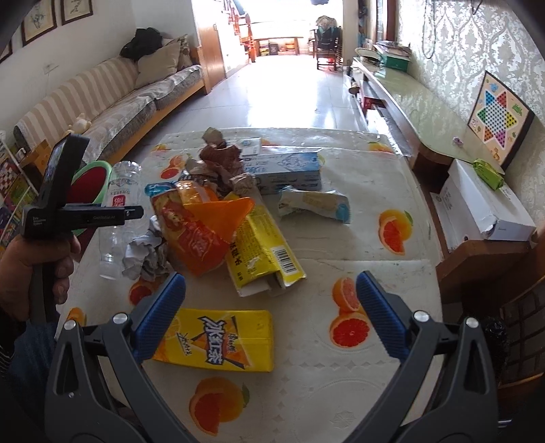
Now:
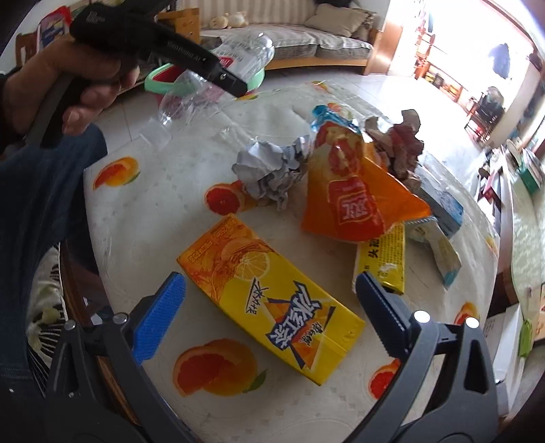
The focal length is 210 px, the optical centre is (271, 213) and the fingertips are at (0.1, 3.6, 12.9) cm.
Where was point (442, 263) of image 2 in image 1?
[324, 210]
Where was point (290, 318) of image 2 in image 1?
[211, 341]
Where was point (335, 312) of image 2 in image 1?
[237, 319]
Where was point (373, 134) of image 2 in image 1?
[194, 172]
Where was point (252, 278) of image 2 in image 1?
[175, 334]
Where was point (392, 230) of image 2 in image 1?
[240, 234]
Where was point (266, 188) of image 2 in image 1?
[153, 270]
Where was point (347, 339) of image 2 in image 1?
[260, 330]
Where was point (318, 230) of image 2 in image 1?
[199, 272]
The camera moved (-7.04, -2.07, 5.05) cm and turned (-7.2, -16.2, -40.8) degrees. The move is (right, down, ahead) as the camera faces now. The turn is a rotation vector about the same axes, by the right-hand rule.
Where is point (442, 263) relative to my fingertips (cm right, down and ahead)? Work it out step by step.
In image 1: (324, 210)
Lens distortion: too large to triangulate
Depth by eye ~ 17.2 cm
Right of the camera ~ 19.3 cm
Down from the camera ~ 5.6 cm
Offset = (right, down, depth) - fingertips = (19.3, 5.6, 17.2) - (0.1, 3.6, 12.9) = (19.2, 2.0, 4.3) cm
Is that point where the fingertips would close? no
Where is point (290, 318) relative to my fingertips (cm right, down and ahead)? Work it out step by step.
In image 1: (211, 341)
Lens distortion: too large to triangulate
Depth by eye ~ 11.9 cm
Right of the camera ~ 1.2 cm
Down from the camera ~ 6.5 cm
Offset = (right, down, depth) - fingertips = (1.2, 6.5, 11.9) - (0.1, 3.6, 12.9) = (1.1, 2.9, -1.0) cm
Is that point where the fingertips would close? no
